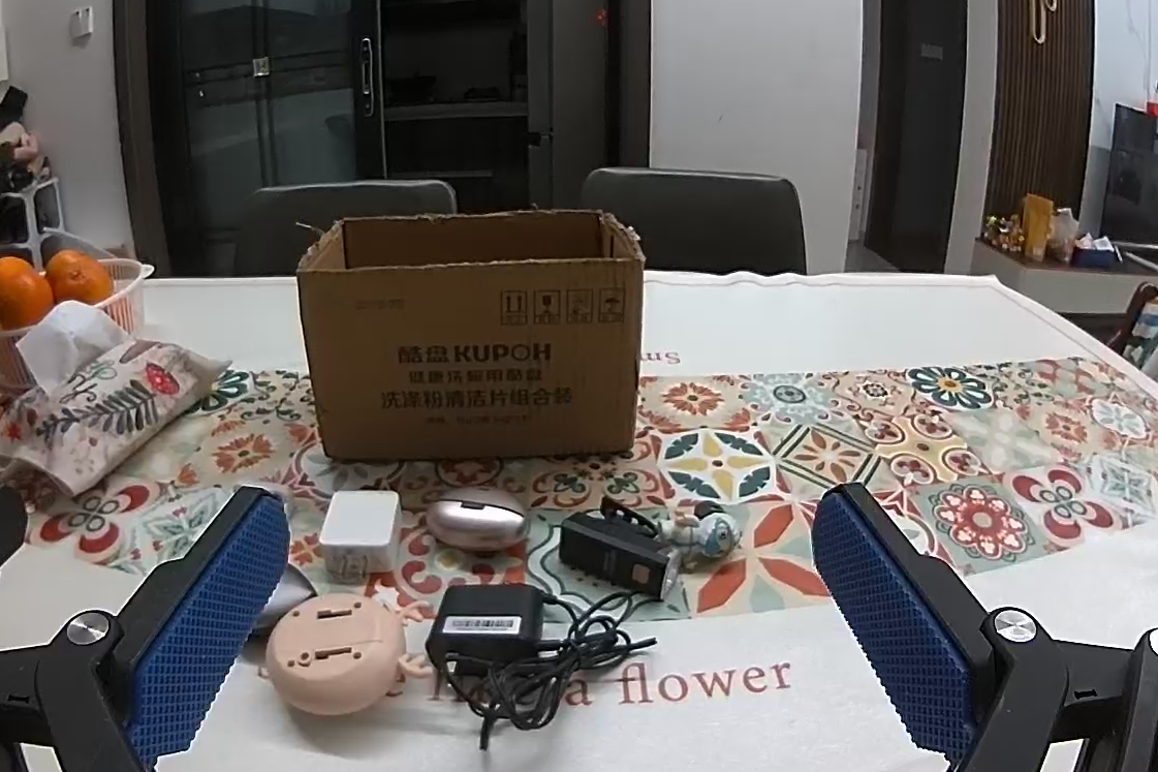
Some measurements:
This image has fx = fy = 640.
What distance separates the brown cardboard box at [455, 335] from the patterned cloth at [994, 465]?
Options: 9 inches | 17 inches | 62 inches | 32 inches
17 inches
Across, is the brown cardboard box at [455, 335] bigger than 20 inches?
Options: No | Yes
No
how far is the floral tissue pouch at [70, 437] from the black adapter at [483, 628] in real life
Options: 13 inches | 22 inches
13 inches
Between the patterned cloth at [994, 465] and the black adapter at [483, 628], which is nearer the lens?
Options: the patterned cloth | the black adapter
the black adapter
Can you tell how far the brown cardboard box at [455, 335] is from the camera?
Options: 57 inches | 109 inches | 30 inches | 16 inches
16 inches
